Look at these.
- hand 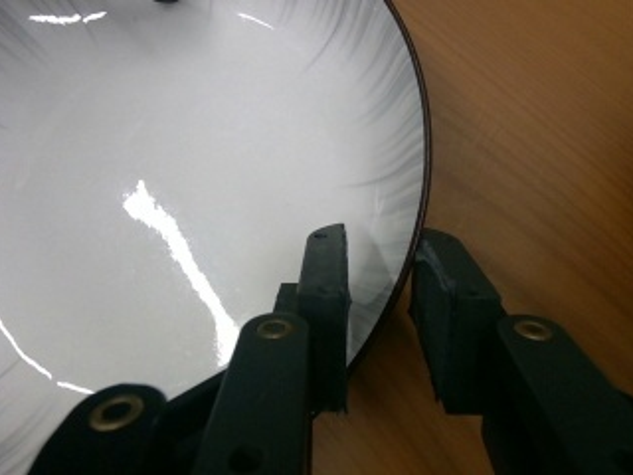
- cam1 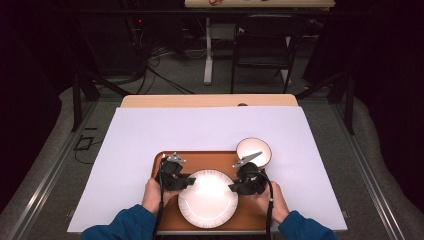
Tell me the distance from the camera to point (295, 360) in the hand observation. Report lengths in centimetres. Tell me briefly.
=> Around 6.1 cm.
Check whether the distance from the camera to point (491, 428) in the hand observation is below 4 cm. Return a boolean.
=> False
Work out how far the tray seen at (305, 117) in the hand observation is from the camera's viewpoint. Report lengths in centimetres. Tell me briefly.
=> About 13.0 cm.
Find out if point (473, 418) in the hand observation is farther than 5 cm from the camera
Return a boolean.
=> True
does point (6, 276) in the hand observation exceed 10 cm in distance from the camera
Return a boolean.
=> True
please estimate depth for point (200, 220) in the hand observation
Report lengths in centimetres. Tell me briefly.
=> Maybe 12.8 cm.
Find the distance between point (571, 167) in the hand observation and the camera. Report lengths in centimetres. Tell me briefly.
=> Roughly 12.4 cm.
